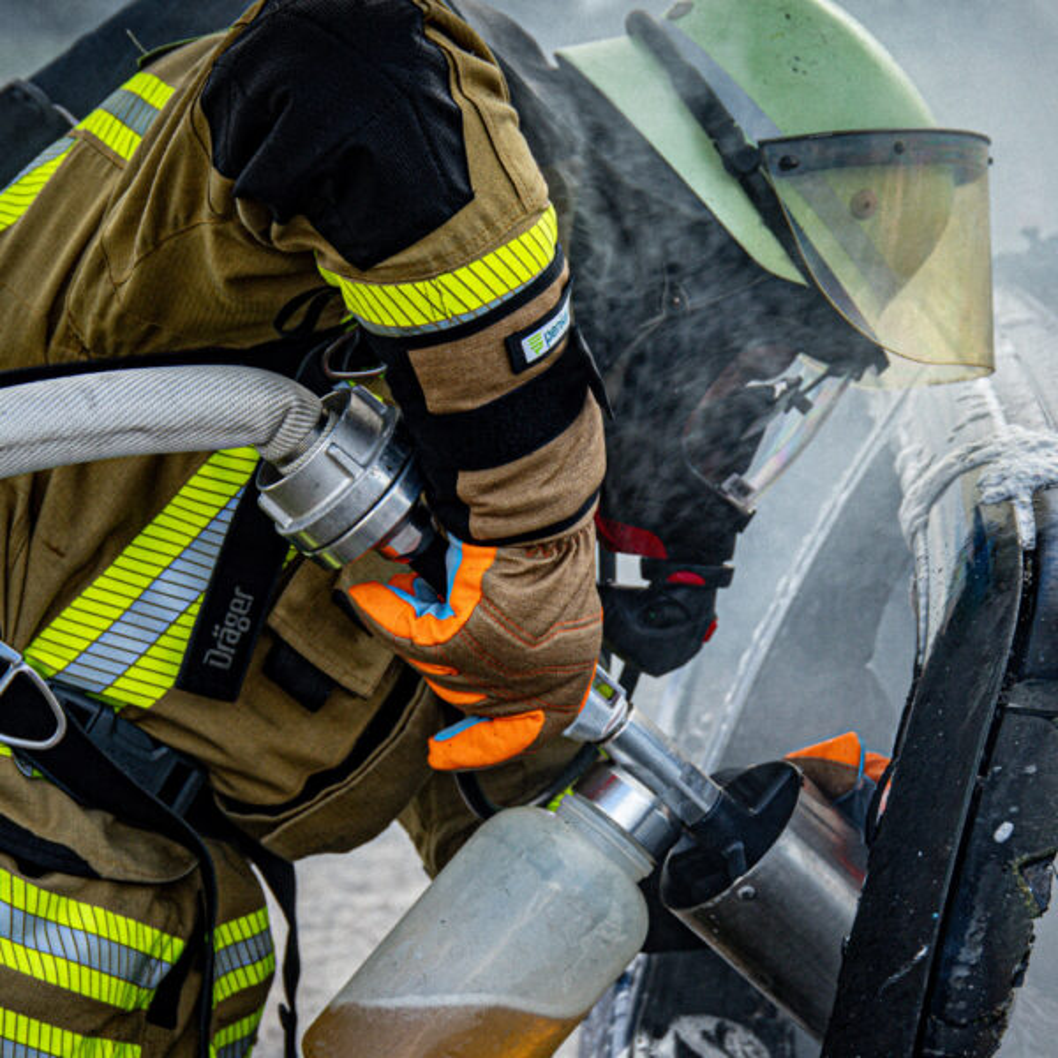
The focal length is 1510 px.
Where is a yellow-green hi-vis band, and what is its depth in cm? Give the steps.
Position in the image: (147, 595)
Edge pixels: (80, 688), (251, 448)
Size in the image = √((251 - 80)² + (688 - 448)²) = 295 px
Real size ≈ 17.0 cm
Distance = focal length · real size / size in the image = 1510 · 17.0 / 295 = 87.0 cm
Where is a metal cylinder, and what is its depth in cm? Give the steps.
Position in the image: (785, 908)
Edge pixels: (767, 997), (810, 785)
Size in the image = √((810 - 767)² + (997 - 785)²) = 216 px
Real size ≈ 12.6 cm
Distance = focal length · real size / size in the image = 1510 · 12.6 / 216 = 88.1 cm
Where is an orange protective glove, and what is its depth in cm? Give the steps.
Position in the image: (498, 642)
Edge pixels: (431, 739), (593, 554)
Size in the image = √((593 - 431)² + (739 - 554)²) = 246 px
Real size ≈ 13.7 cm
Distance = focal length · real size / size in the image = 1510 · 13.7 / 246 = 84.1 cm
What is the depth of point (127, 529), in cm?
86.2
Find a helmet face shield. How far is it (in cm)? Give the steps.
Position in the image: (896, 240)
Edge pixels: (833, 133), (977, 374)
Size in the image = √((977 - 833)² + (374 - 133)²) = 281 px
Real size ≈ 19.0 cm
Distance = focal length · real size / size in the image = 1510 · 19.0 / 281 = 102.1 cm
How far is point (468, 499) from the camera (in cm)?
78.7
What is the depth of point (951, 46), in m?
1.151
